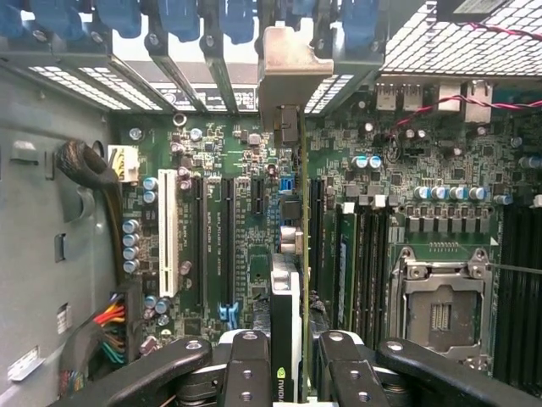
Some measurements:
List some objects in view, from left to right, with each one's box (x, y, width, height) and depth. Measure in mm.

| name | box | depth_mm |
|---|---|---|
| blue plastic clip | [30, 0, 55, 41] | 109 |
| black cable bundle | [56, 140, 68, 144] | 168 |
| blue plastic clip | [95, 0, 46, 38] | 110 |
| green computer motherboard | [115, 103, 426, 268] | 236 |
| white PCI slot | [158, 170, 21, 128] | 223 |
| blue plastic clip | [158, 0, 42, 42] | 109 |
| blue plastic clip | [218, 302, 21, 28] | 230 |
| blue plastic clip | [219, 0, 35, 44] | 111 |
| blue plastic clip | [341, 0, 38, 50] | 111 |

